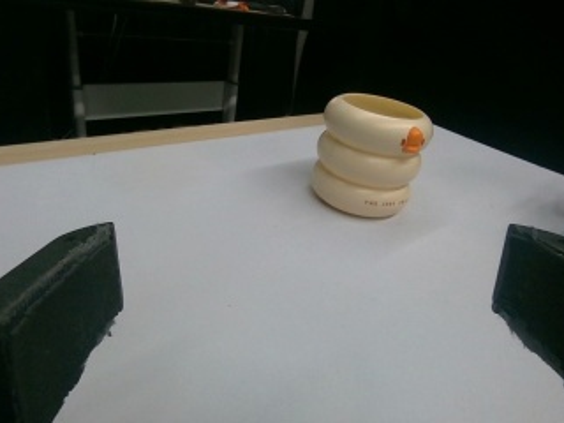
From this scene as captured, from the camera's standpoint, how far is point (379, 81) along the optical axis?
147.4 centimetres

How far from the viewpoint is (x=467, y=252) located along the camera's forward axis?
357mm

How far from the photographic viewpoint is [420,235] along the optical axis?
36.9 cm

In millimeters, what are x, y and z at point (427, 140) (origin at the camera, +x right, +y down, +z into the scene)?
(130, -64, 345)

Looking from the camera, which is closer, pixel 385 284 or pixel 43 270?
pixel 43 270

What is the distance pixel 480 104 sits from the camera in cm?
111.8

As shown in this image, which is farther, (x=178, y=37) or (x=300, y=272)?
(x=178, y=37)

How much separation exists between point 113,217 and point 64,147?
0.197 meters

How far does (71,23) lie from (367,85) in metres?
1.117

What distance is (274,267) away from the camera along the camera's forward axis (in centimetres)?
28.9

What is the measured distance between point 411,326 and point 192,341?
5.71 inches

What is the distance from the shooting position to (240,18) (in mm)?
1200

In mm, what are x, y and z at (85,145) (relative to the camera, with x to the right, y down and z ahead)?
(-239, -80, 457)

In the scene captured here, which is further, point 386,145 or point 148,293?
point 386,145

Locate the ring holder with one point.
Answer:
(374, 155)

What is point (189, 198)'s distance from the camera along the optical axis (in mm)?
353

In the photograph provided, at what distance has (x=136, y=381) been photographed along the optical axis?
0.627ft

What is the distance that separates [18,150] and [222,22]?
93.9 centimetres
